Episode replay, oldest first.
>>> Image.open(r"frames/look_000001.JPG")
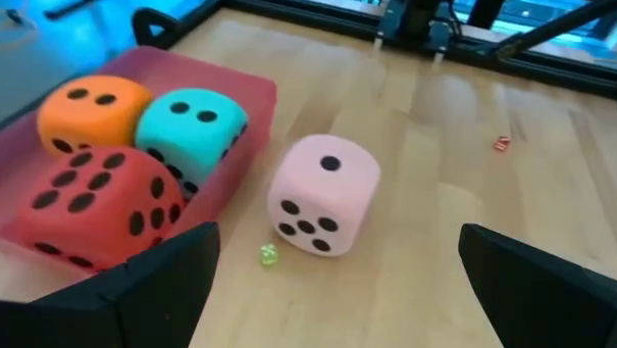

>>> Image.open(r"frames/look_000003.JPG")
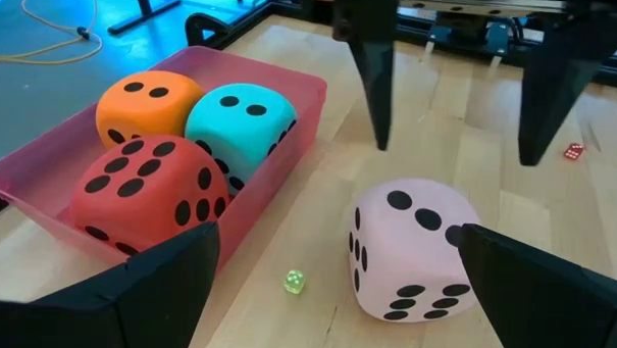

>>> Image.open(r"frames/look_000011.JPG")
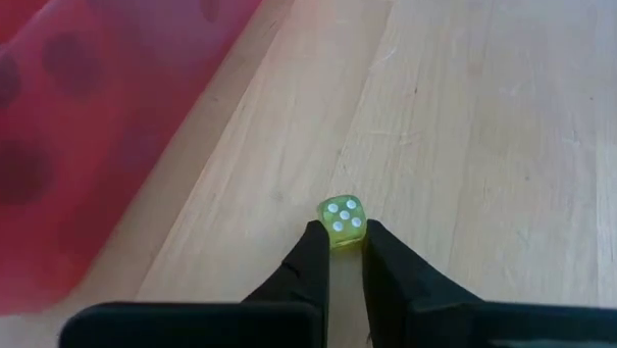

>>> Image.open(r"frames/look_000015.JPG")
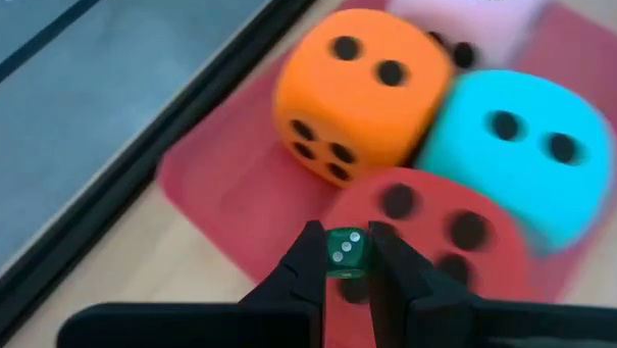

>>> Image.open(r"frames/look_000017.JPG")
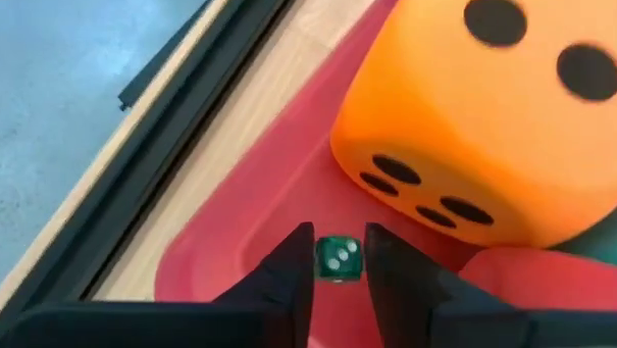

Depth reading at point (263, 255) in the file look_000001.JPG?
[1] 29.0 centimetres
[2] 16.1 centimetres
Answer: 1
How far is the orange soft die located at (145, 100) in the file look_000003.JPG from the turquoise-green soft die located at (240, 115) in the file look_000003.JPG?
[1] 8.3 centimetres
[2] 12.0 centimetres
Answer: 1
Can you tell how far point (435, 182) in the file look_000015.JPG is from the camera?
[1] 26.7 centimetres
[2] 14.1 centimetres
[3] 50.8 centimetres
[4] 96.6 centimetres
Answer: 2
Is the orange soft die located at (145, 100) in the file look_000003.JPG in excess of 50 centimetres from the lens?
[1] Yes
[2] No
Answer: 2
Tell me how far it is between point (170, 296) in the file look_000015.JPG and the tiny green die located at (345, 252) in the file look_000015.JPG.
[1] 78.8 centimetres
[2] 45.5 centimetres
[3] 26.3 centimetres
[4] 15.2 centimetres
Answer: 4
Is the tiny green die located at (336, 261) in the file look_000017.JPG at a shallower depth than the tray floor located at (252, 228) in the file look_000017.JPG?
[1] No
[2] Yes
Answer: 2
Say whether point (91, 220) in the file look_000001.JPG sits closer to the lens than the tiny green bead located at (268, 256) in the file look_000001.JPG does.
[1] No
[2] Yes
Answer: 2
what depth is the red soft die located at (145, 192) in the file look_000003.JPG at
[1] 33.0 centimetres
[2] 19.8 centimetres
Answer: 2
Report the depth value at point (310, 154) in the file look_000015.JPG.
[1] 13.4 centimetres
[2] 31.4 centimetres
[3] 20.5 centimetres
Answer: 3
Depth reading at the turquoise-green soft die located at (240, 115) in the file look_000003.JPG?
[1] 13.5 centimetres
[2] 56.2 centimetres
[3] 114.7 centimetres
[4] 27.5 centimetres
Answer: 4
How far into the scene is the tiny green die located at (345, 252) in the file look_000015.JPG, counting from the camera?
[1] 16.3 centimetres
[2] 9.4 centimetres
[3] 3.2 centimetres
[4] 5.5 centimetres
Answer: 2
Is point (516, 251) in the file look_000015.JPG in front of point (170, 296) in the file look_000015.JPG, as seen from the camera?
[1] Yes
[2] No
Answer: 1
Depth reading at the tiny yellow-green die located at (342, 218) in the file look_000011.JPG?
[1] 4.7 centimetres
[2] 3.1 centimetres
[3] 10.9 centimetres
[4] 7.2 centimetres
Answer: 3
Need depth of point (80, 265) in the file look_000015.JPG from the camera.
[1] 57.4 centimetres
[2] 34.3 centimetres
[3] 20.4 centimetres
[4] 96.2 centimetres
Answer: 3
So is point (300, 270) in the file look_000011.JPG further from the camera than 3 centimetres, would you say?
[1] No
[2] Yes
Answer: 2
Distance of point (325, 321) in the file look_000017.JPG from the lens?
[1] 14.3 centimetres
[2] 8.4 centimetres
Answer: 1
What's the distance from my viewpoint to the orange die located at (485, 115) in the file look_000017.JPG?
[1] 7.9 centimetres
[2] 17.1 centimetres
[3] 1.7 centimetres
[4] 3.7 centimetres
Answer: 1
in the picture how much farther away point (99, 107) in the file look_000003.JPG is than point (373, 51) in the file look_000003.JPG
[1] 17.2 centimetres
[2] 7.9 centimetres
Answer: 2
